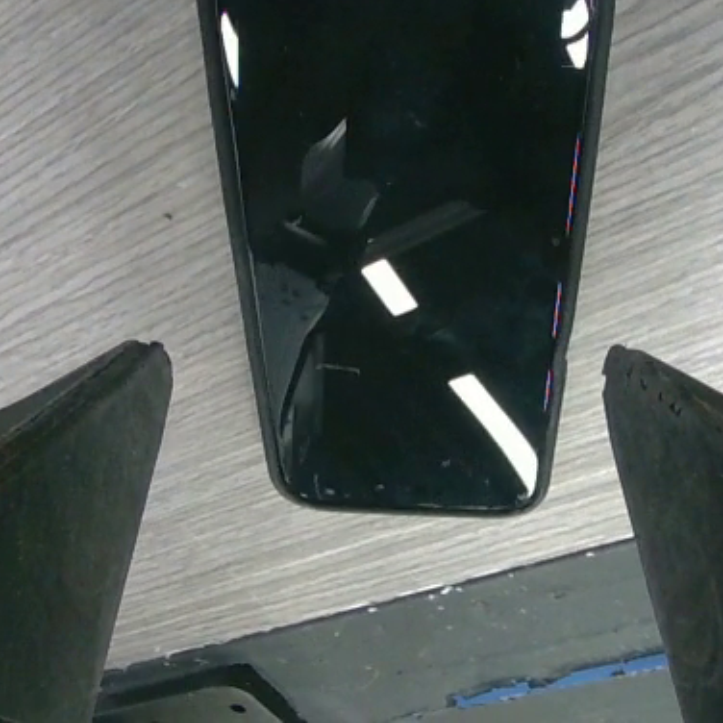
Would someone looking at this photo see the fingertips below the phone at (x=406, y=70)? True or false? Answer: true
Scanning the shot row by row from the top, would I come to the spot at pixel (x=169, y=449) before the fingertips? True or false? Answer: false
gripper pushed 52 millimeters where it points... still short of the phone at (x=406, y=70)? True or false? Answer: false
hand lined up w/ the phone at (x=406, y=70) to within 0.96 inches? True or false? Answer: false
